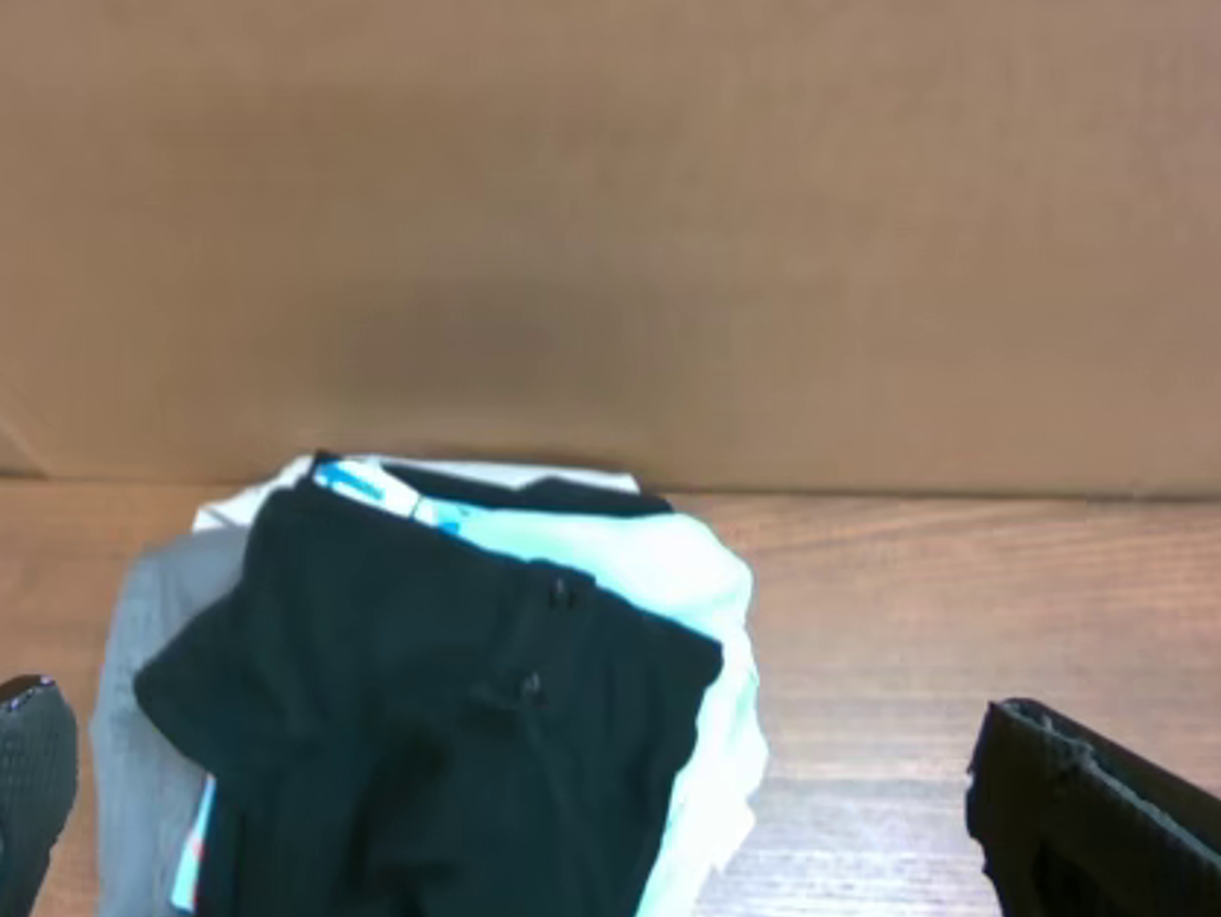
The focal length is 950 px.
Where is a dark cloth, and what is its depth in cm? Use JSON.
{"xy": [430, 705], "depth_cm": 34.5}
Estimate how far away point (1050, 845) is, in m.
0.082
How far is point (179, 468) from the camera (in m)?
0.585
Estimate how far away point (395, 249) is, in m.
0.402
